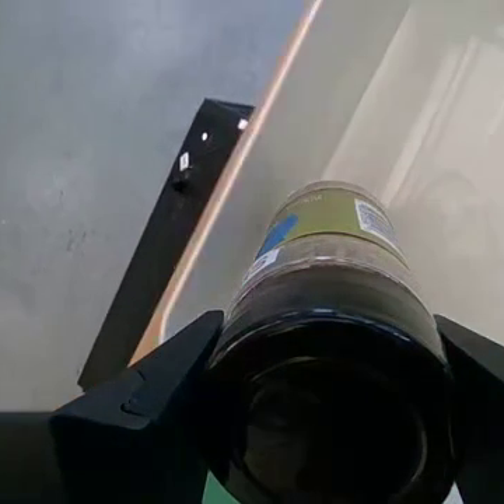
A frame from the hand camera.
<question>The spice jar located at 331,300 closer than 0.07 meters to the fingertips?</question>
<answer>Yes.</answer>
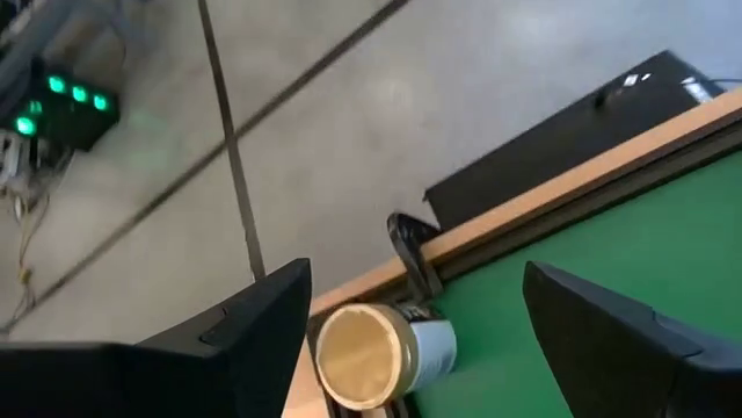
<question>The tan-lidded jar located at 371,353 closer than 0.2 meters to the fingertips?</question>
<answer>Yes.</answer>
